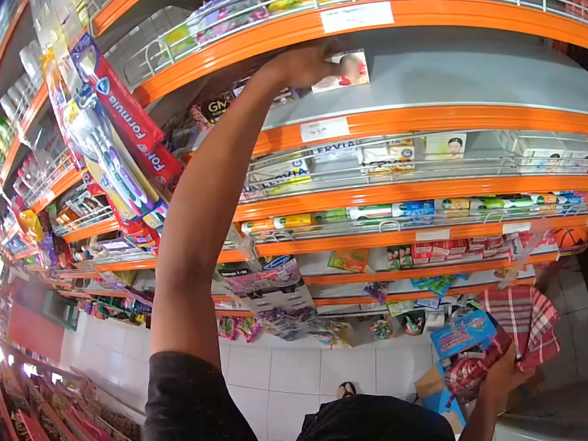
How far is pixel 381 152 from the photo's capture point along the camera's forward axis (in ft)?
1.360

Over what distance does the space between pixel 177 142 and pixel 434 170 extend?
2.187 feet

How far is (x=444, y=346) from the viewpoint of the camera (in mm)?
869

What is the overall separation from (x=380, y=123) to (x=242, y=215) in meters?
0.333

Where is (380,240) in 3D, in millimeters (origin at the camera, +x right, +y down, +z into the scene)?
(189, 43, 573)

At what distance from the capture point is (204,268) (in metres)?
0.261

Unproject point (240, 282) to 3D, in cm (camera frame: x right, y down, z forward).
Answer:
(-15.4, 17.1, 74.2)

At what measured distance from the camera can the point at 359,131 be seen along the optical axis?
1.165 ft

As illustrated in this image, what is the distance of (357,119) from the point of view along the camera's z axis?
341mm

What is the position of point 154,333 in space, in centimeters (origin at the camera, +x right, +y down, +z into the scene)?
(-14.1, 10.3, 22.2)

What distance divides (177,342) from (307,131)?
12.08 inches

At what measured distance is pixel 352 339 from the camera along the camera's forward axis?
121.1cm

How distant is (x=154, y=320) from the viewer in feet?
0.754

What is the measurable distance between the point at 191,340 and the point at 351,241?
0.445 metres

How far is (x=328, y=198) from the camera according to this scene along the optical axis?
498 mm

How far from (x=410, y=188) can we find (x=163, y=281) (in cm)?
40.1

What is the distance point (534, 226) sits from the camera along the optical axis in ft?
1.790
